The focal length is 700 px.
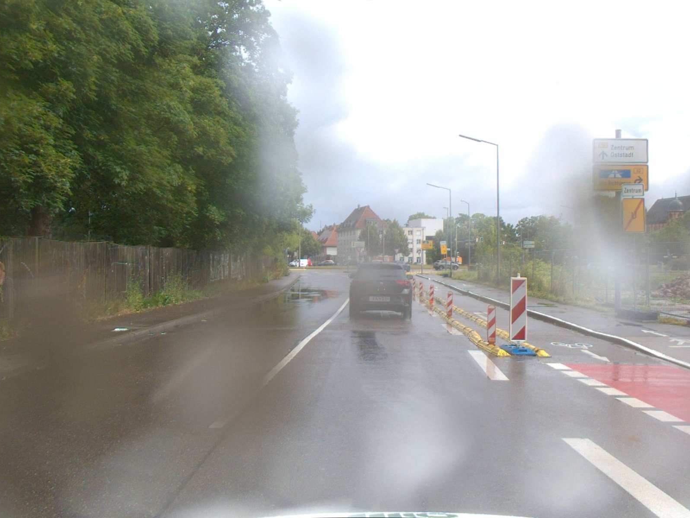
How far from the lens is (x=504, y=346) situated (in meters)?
12.1

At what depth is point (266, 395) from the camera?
8.17 metres

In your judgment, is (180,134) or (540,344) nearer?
(540,344)

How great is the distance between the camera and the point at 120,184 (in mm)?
15214

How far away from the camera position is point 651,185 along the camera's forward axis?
787 inches

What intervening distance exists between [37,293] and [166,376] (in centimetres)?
801

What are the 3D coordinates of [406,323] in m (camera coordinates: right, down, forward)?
(1.65, 1.65, 18.53)

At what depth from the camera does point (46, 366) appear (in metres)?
11.0

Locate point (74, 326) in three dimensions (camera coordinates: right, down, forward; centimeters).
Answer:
(-628, 149, 1641)

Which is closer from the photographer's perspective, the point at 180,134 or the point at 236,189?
the point at 180,134

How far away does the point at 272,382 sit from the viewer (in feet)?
29.8

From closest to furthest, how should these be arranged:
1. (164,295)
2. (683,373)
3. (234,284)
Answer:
(683,373)
(164,295)
(234,284)

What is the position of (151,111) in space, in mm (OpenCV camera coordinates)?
(-5036, -3664, 18271)

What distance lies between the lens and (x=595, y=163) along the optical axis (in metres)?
20.1

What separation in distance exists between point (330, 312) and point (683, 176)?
10.7 m

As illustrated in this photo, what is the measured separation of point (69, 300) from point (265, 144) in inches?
508

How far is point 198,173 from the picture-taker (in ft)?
89.5

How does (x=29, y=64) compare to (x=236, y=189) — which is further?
(x=236, y=189)

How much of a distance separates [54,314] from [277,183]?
1332 centimetres

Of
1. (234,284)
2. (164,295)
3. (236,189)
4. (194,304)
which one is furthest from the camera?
(234,284)

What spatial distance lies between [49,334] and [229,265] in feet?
73.4

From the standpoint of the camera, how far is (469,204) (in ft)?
40.3

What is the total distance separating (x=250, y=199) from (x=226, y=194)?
134cm
